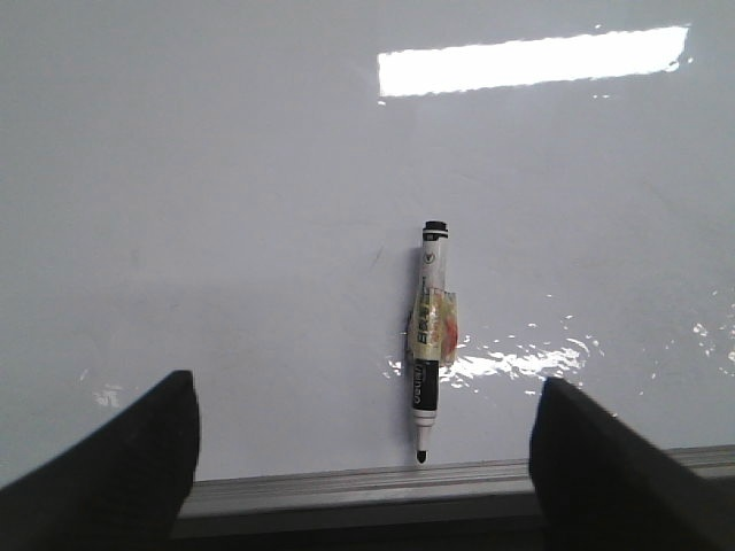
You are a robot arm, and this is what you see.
How far from the camera would you say the spot at (643,269) is?
Roughly 35.7 cm
How far from the camera would you say the spot at (567,62) is?
Roughly 37.7 cm
How far from the camera would you say the spot at (114,269) is?
Roughly 35.2 cm
How far from the camera would you say the spot at (124,62) is?
Roughly 37.2 cm
How far from the camera would you say the spot at (230,255) is?
Roughly 35.4 cm
How far from the camera would you say the spot at (693,132) is?
Roughly 37.1 cm
